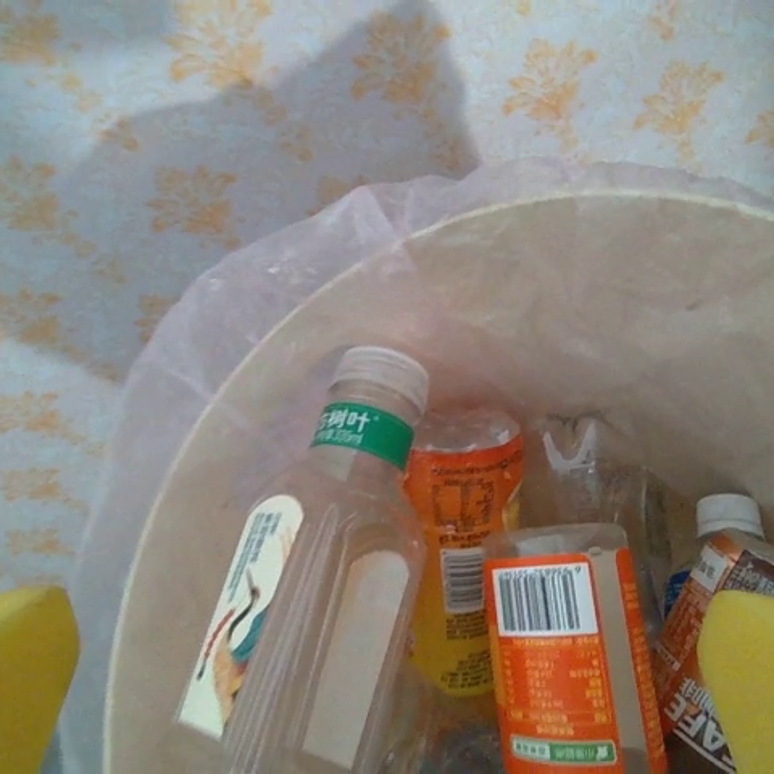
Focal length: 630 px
The gap between the jaw tips and the white barcode label seen at (539, 600) is about 151 mm.
Right now, the white-cap bottle seen at (719, 511) is 259 mm from the gripper tips.
Measured left/right from the fingertips, the green label seen at (353, 426) sits 13 mm to the left.
